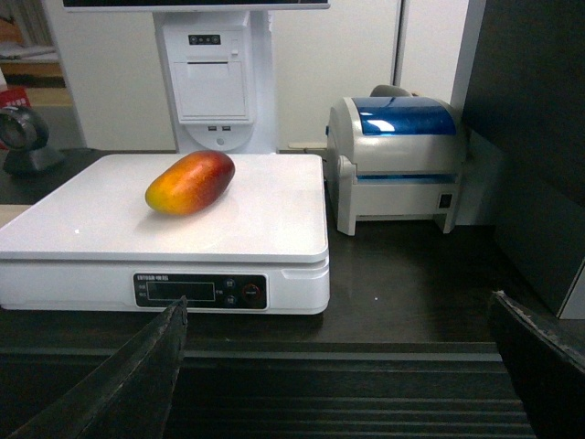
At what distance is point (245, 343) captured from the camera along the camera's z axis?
37.1 centimetres

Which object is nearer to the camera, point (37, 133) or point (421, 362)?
point (421, 362)

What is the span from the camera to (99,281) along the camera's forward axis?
1.199ft

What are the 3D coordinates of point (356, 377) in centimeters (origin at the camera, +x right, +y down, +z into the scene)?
(6.2, 16.3, 39.7)

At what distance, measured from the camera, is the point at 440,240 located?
533 mm

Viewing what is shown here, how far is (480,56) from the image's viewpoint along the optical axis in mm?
440

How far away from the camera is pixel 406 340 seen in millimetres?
373

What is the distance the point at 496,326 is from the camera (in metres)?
0.097

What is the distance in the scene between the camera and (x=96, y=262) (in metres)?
0.363

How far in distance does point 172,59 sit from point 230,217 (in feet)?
1.015

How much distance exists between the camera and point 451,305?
1.372 feet

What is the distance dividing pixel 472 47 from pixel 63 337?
578 millimetres

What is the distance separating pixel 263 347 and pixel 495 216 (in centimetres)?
39.2

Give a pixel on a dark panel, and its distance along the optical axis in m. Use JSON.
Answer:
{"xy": [530, 137], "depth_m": 0.342}

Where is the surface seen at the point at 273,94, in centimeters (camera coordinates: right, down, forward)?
(-4.4, -22.6, 62.5)

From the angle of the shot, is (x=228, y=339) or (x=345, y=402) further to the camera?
(x=345, y=402)

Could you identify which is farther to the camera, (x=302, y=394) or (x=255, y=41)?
(x=255, y=41)

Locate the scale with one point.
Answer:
[256, 229]

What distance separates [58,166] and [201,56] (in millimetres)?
454
